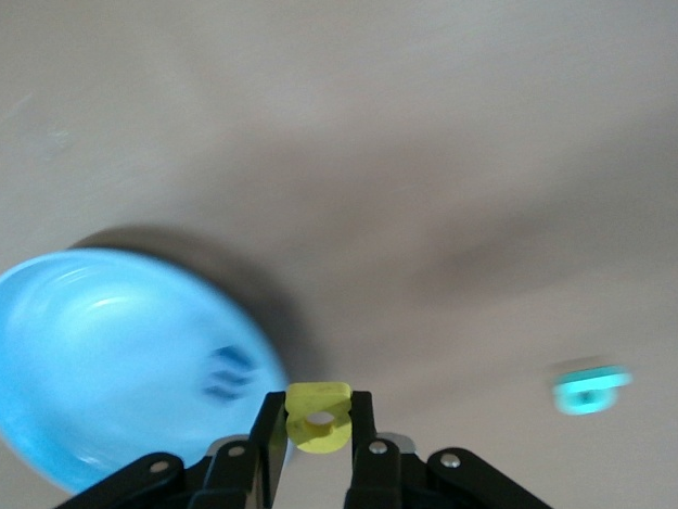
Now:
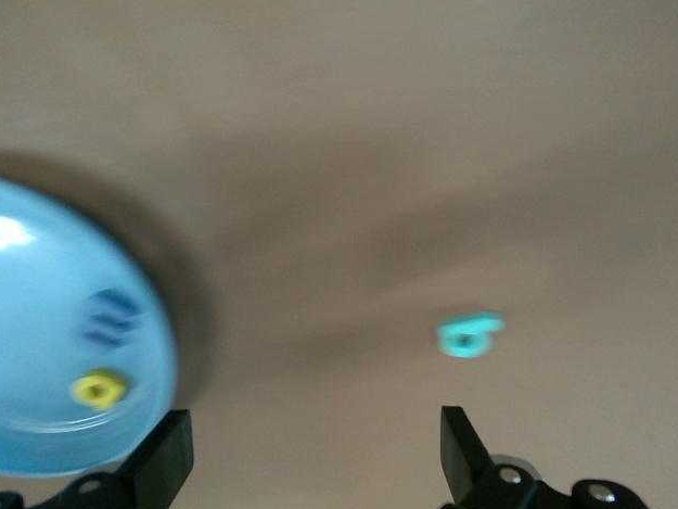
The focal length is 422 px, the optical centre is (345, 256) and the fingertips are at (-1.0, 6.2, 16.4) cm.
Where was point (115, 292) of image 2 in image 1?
[233, 350]
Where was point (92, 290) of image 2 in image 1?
[211, 347]
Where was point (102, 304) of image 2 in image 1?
[222, 362]
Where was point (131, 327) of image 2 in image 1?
[248, 381]
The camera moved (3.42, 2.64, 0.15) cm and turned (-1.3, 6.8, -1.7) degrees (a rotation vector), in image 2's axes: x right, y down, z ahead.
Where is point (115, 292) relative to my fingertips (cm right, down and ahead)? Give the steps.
In image 1: (233, 350)
Lens distortion: small
Corrected for the turn = (233, 350) rotated by (1.3, -6.8, 1.7) degrees = (175, 339)
Disparity in x = 175 - 115 = 60 px
Pixels from centre = 175 - 345 = -170 px
Depth = (focal length * move right - pixels from centre * move ahead) / disparity = (422 * 3.42 - (-170) * 0.15) / 60 = (1443.24 - (-25.5)) / 60 = 1468.74 / 60 = 24.5 cm
Right of the camera = (x - centre x) * depth / focal length = (115 - 345) * 24.5 / 422 = -13.4 cm
Down from the camera = (y - centre y) * depth / focal length = (292 - 256) * 24.5 / 422 = 2.1 cm
Offset = (right, down, depth) - fingertips = (-13.4, 2.1, 24.5) - (-1.0, 6.2, 16.4) = (-12.4, -4.1, 8.1) cm
Between the fingers? no
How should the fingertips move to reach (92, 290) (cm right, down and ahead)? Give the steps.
In image 1: (211, 347)
Lens distortion: small
Corrected for the turn = (211, 347) rotated by (1.3, -6.8, 1.7) degrees = (152, 336)
Disparity in x = 152 - 92 = 60 px
Pixels from centre = 152 - 345 = -193 px
Depth = (focal length * move right - pixels from centre * move ahead) / disparity = (422 * 3.42 - (-193) * 0.15) / 60 = (1443.24 - (-28.95)) / 60 = 1472.19 / 60 = 24.5 cm
Right of the camera = (x - centre x) * depth / focal length = (92 - 345) * 24.5 / 422 = -14.7 cm
Down from the camera = (y - centre y) * depth / focal length = (290 - 256) * 24.5 / 422 = 2.0 cm
Offset = (right, down, depth) - fingertips = (-14.7, 2.0, 24.5) - (-1.0, 6.2, 16.4) = (-13.7, -4.2, 8.1) cm
Between the fingers? no
